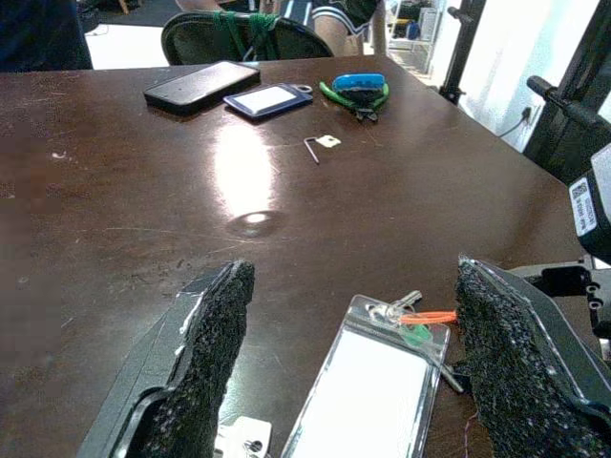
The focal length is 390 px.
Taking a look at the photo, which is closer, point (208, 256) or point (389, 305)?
point (389, 305)

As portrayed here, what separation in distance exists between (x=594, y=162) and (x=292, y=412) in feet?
0.628

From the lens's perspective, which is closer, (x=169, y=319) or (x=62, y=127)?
(x=169, y=319)

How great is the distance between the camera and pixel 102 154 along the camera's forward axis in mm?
417

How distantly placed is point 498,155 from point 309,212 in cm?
25.6

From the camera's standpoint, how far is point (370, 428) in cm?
20.3

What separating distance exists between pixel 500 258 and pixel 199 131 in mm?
356

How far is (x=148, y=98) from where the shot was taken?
51.7cm

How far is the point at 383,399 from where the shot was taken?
8.51 inches

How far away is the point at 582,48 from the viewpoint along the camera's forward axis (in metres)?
0.840

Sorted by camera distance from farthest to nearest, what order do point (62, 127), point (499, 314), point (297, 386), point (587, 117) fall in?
point (587, 117), point (62, 127), point (297, 386), point (499, 314)

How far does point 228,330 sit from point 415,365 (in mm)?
171

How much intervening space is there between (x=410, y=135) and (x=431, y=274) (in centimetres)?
24.3

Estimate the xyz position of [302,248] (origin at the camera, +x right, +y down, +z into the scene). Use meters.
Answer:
(-0.006, 0.019, 0.313)

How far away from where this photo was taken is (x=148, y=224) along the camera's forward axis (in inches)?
12.95

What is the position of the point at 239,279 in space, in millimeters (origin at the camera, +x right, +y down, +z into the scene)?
(-19, 14, 104)

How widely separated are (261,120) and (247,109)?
24 mm

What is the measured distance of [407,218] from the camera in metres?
0.352

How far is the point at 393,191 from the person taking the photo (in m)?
0.385

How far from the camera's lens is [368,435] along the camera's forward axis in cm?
20.0

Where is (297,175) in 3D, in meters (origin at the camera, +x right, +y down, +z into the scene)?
(-0.012, -0.052, 0.400)

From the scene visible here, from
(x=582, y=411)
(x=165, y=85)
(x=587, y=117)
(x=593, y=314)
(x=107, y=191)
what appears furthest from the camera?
(x=587, y=117)

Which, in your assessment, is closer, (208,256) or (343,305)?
(343,305)
